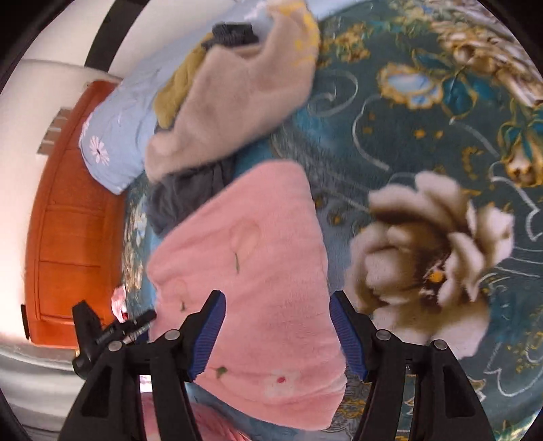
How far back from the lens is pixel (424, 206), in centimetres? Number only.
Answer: 14.0
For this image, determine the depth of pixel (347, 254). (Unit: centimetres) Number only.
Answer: 18.3
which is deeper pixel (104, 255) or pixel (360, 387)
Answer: pixel (104, 255)
